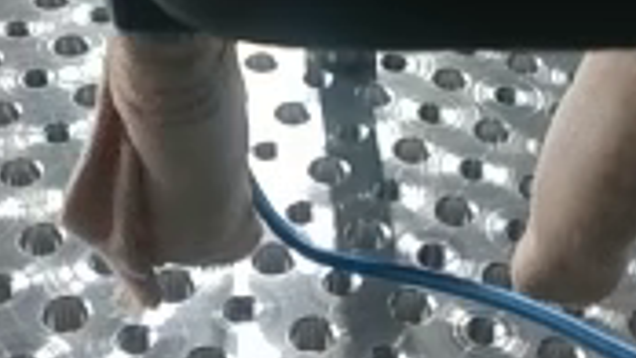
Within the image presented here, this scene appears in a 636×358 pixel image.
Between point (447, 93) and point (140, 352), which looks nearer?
point (140, 352)

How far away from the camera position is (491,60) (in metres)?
0.266

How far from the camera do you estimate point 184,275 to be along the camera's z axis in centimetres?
21.0

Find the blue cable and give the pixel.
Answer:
(575, 334)

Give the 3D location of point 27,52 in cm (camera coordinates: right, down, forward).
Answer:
(-6.7, -2.9, 25.8)

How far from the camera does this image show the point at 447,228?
0.224 m

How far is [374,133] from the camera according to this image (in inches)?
9.61

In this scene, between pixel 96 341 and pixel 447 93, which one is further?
pixel 447 93

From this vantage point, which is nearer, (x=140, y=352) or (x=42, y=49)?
(x=140, y=352)

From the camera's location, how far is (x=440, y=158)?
23.9cm

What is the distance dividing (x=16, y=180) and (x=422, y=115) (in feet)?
0.292

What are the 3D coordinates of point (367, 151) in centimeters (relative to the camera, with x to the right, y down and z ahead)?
(1.1, -0.6, 23.9)

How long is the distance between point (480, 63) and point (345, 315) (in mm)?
86

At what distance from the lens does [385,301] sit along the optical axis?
20.8cm

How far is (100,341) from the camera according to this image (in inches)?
7.77

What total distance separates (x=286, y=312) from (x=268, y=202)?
2.9cm

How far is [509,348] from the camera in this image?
201mm

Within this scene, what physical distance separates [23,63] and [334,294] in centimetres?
9.7
